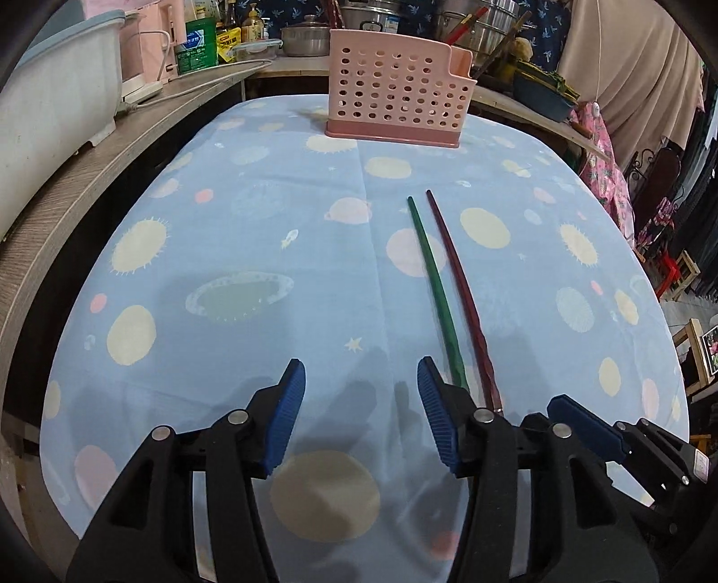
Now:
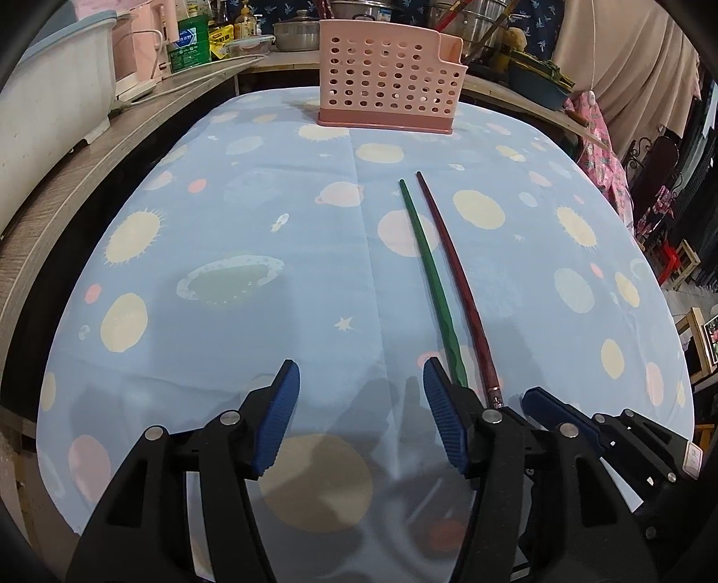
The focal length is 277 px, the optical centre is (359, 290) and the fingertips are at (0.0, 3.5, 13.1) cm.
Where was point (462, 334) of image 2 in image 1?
[467, 355]
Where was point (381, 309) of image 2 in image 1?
[388, 329]
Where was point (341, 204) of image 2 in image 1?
[349, 221]
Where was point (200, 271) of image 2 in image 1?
[208, 287]
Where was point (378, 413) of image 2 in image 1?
[381, 426]
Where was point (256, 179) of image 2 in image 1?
[263, 191]
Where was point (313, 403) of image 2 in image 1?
[317, 416]
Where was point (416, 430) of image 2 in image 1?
[420, 442]
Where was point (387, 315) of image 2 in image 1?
[395, 335]
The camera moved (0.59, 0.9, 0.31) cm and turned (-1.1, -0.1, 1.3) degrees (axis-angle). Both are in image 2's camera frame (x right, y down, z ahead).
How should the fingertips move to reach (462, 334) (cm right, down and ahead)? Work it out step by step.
In image 1: (467, 355)
Lens distortion: too large to triangulate
Depth ≈ 15.6 cm
Right of the camera ≈ 6.1 cm
Down from the camera ≈ 2.6 cm
From the fingertips = (right, down, depth) - fingertips = (6.1, 2.6, 15.6) - (0.0, 3.5, 13.1) = (6.1, -0.9, 2.5) cm
Between the fingers? no
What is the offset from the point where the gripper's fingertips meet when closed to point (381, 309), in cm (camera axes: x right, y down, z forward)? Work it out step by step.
In image 1: (388, 329)
Lens distortion: small
With the camera's turn undone = (388, 329) rotated by (1.1, 0.1, -1.3) degrees = (389, 323)
Parallax in y = 323 - 309 = 14 px
Pixels from centre = 323 - 290 = 33 px
Depth = (focal length × move down - pixels from centre × move ahead) / parallax = (277 × 0.9 - 33 × 0.31) / 14 = (249.3 - 10.23) / 14 = 239.07 / 14 = 17.1 cm
Right of the camera = (x - centre x) × depth / focal length = (381 - 359) × 17.1 / 277 = 1.4 cm
Down from the camera = (y - centre y) × depth / focal length = (309 - 290) × 17.1 / 277 = 1.2 cm
From the fingertips = (right, down, depth) - fingertips = (1.4, 1.2, 17.1) - (0.0, 3.5, 13.1) = (1.4, -2.3, 4.0) cm
Between the fingers? no
